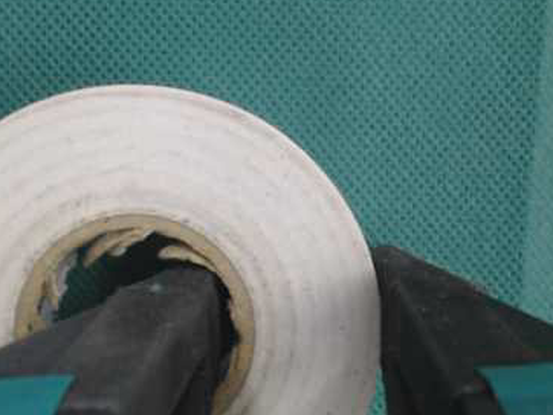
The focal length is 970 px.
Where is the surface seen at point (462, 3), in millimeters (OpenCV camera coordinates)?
(30, -33, 156)

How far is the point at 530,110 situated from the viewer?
15.9 cm

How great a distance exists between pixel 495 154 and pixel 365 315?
0.140 ft

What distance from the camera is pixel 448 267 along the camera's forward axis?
0.526 feet

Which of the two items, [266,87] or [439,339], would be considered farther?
[266,87]

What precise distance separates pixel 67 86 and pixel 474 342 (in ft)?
0.283

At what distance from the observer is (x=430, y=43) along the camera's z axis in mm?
157

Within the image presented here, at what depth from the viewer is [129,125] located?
12.4 centimetres

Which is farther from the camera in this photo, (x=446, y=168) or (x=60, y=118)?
(x=446, y=168)

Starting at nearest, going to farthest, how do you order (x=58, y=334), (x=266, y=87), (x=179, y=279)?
1. (x=58, y=334)
2. (x=179, y=279)
3. (x=266, y=87)

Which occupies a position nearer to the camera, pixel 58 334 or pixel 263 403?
pixel 58 334

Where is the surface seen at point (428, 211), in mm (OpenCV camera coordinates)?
(25, 1, 159)

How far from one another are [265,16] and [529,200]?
0.173 ft

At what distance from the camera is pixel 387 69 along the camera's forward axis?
0.515 ft

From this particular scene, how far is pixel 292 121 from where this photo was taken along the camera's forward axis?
0.157 m

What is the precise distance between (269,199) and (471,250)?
4.8 centimetres

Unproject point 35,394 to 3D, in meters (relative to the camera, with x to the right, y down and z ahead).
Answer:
(-0.020, 0.015, 0.079)

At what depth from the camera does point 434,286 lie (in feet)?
0.382

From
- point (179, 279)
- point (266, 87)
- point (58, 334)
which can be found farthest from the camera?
point (266, 87)

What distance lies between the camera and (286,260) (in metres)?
0.128

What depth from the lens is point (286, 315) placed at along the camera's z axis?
0.427 feet

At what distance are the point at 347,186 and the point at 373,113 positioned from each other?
0.013 m
